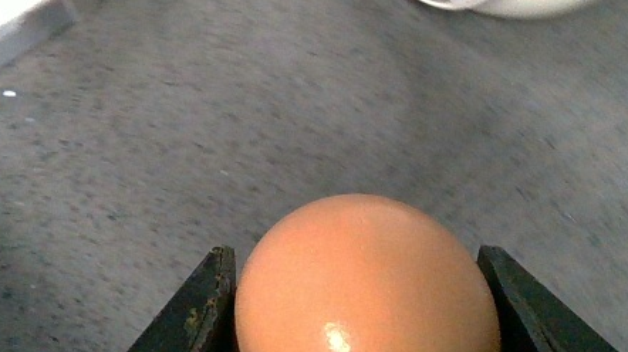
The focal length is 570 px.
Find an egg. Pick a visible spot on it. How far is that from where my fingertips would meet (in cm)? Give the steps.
Where the fingertips would meet: at (342, 267), depth ≈ 10.0 cm
Egg: at (367, 330), depth ≈ 7.4 cm
Forward = object depth − fingertip depth = 7.4 − 10.0 = -2.6 cm
Right of the fingertips ≈ 0.1 cm
Down from the fingertips ≈ 0.2 cm
Straight-line distance = √(forward² + right² + down²) = √((-2.6)² + 0.1² + 0.2²) = 2.6 cm
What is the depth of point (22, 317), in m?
0.220
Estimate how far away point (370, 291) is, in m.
0.076
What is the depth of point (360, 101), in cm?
27.6
